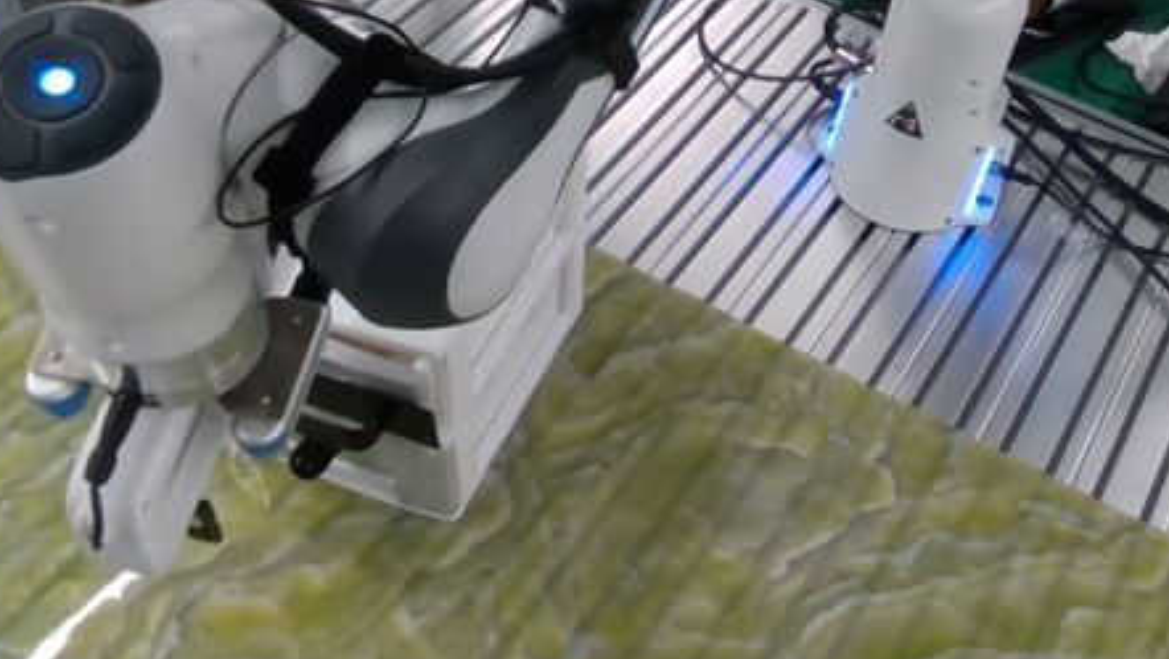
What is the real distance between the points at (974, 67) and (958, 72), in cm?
1.3
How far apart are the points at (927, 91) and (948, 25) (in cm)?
6.7
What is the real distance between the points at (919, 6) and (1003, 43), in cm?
7.8
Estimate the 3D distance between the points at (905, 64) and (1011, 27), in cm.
9.1
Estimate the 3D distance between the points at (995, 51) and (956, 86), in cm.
4.2
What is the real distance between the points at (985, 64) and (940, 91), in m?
0.042
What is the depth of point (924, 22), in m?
0.971
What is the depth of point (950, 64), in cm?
98.8
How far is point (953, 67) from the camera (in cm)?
99.0
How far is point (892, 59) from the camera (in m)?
1.021
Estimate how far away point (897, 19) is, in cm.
99.8
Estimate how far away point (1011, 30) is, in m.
0.976
